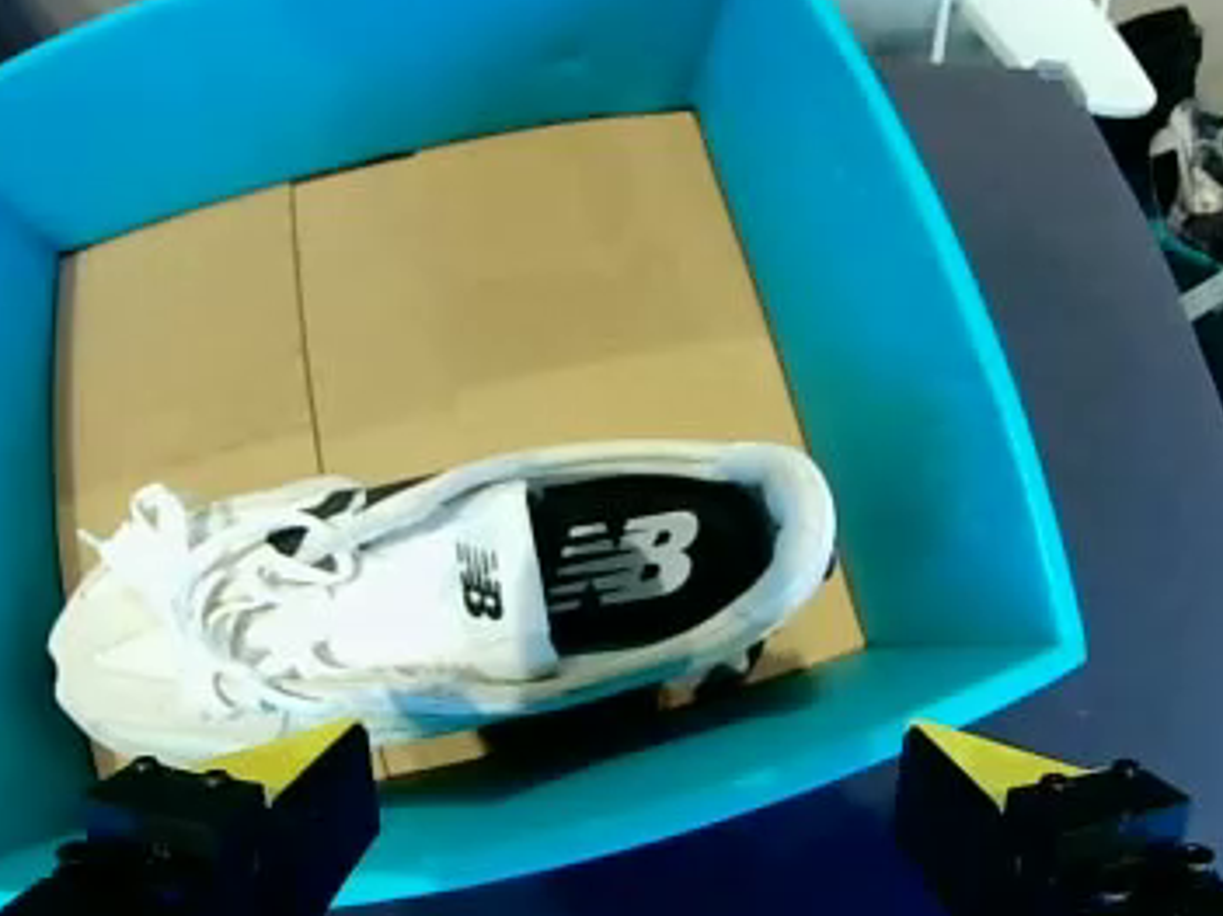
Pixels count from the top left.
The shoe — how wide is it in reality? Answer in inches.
~2.7 inches.
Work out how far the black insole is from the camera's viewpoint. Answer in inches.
~10.2 inches.
